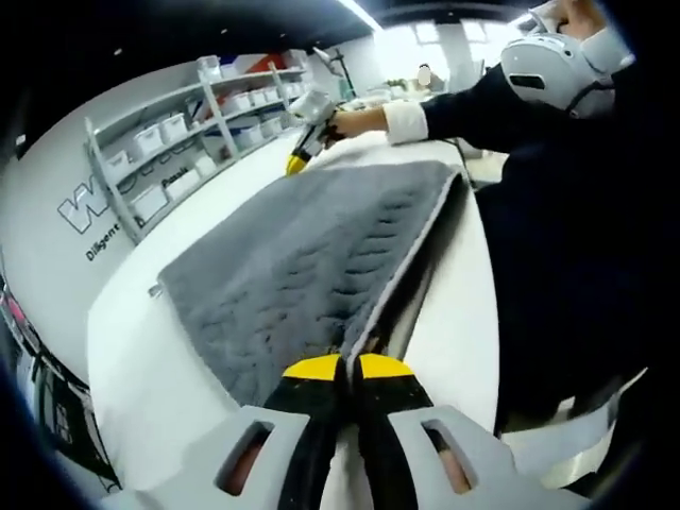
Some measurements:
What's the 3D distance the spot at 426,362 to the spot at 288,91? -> 435.8 centimeters
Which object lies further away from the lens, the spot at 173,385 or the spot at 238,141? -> the spot at 238,141
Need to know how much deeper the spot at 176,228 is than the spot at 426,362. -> 43.5 centimeters
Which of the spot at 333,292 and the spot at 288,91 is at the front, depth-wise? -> the spot at 333,292
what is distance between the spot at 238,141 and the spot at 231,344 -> 348.2 centimeters
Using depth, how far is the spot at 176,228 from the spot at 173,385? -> 57.3 centimeters
